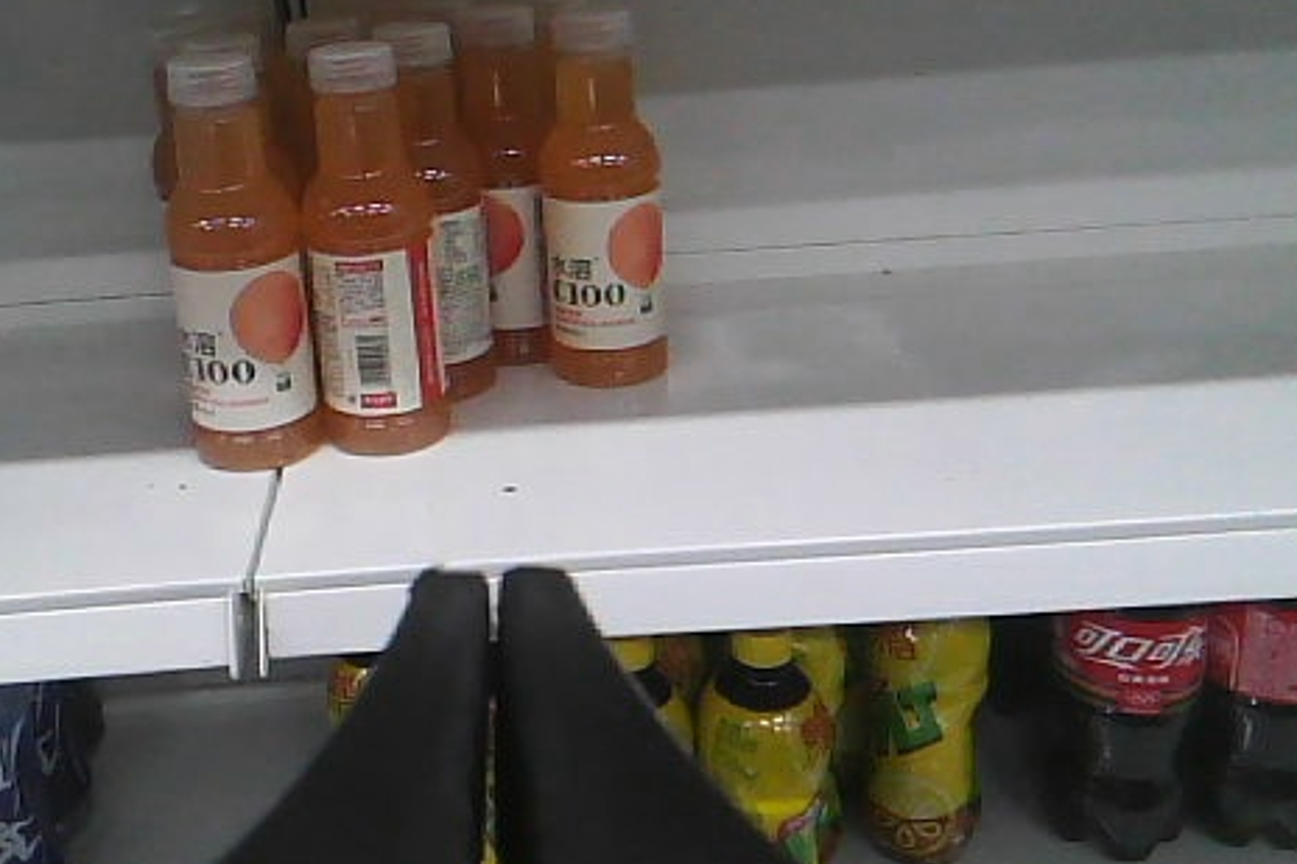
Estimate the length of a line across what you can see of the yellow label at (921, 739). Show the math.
True size ~ 5.6 cm
Endpoints: (874, 739), (975, 741)
Size in the image = sqrt((975 - 874)**2 + (741 - 739)**2) = 101 px
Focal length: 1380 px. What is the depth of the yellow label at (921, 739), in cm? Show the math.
Depth = focal length * true size / size in the image = 1380 * 5.6 / 101 = 76.5 cm
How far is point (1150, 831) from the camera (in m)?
0.788
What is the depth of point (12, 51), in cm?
84.2
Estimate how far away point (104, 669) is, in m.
0.578
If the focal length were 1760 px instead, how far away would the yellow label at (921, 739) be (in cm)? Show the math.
Depth = focal length * true size / size in the image = 1760 * 5.6 / 101 = 97.6 cm
